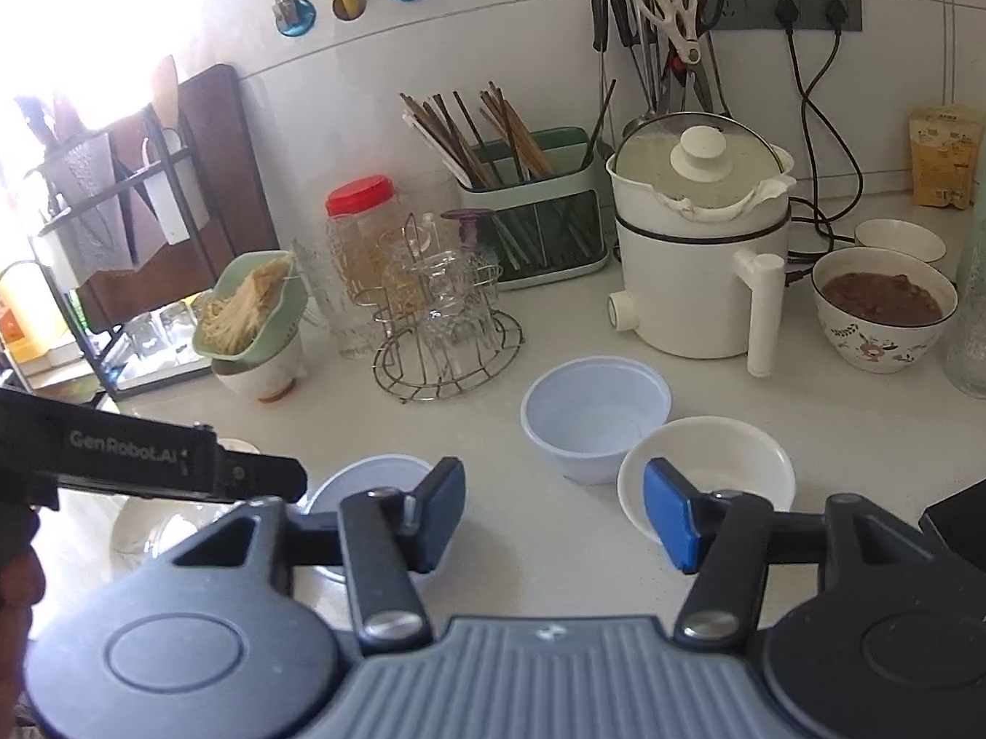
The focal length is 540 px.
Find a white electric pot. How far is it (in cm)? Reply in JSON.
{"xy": [700, 204], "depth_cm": 44.0}
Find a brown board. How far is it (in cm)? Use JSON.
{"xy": [175, 272], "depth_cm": 62.1}
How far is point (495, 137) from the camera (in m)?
0.630
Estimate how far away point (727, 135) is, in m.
0.486
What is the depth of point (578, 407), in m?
0.469
